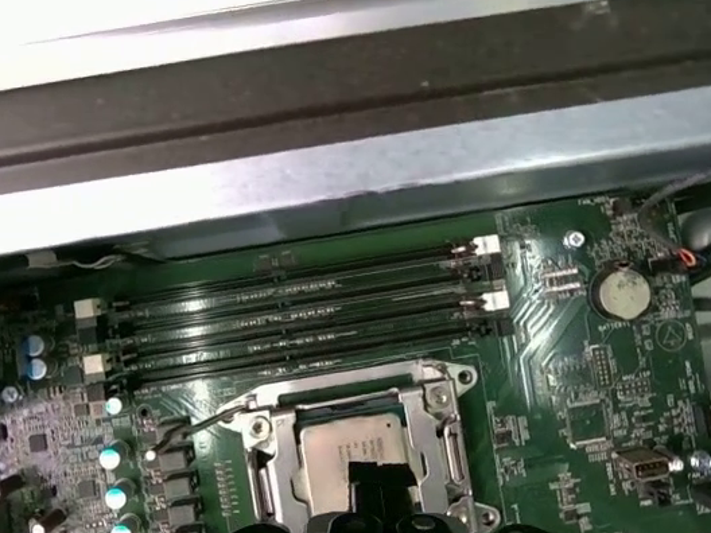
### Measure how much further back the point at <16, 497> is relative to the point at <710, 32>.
139 mm

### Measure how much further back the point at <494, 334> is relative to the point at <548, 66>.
149 mm

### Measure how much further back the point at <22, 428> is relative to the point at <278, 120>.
142 mm

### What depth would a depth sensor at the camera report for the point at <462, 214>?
210 mm

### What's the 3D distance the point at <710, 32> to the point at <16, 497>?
252 mm

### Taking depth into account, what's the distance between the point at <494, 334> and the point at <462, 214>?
49 mm

